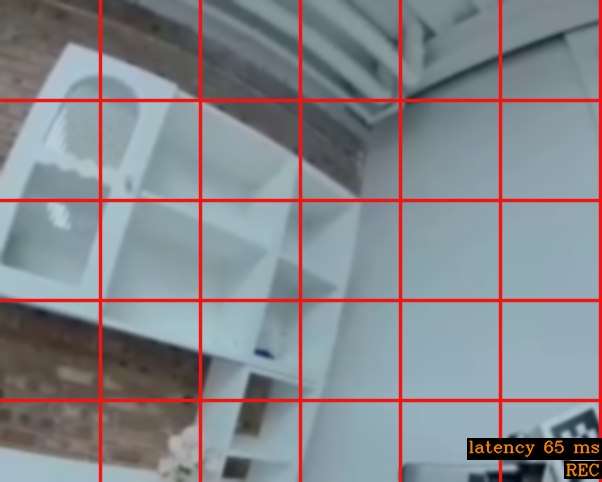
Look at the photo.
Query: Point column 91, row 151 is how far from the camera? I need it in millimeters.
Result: 669
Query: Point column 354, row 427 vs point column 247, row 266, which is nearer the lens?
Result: point column 247, row 266
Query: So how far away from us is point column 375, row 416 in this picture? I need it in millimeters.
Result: 1139
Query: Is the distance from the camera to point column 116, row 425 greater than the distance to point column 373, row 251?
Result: no
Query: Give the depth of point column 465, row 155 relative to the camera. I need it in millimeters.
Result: 1445
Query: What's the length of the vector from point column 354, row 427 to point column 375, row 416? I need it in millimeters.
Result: 104
